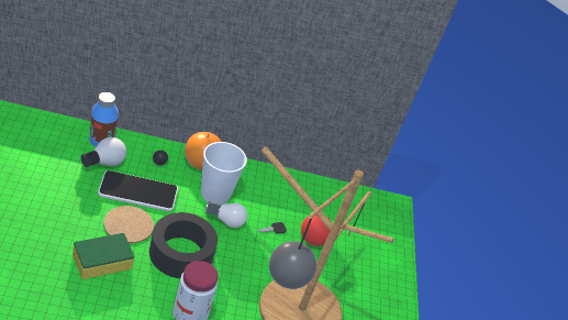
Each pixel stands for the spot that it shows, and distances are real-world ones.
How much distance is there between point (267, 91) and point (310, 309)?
2.362 feet

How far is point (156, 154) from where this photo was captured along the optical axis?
1603mm

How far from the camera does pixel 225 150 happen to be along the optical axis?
61.81 inches

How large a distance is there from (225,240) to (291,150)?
63.4 cm

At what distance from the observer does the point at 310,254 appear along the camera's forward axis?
43.47 inches

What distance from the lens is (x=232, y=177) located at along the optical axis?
1522mm

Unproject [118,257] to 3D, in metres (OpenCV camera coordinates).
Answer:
(-0.282, 0.167, 1.385)

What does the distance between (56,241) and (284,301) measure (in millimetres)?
409

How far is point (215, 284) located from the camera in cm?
130.6

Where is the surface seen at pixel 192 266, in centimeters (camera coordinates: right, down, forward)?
(-14.7, 17.2, 130.9)

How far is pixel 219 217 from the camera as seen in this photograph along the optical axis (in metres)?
1.530

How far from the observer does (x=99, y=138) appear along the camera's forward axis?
1600mm

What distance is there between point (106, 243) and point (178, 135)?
29.16 inches

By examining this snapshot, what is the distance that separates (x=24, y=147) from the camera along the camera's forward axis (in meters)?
1.569

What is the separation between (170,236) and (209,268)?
0.194m

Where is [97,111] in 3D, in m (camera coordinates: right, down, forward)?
(-0.354, -0.091, 1.566)

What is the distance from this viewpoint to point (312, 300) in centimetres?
144.4
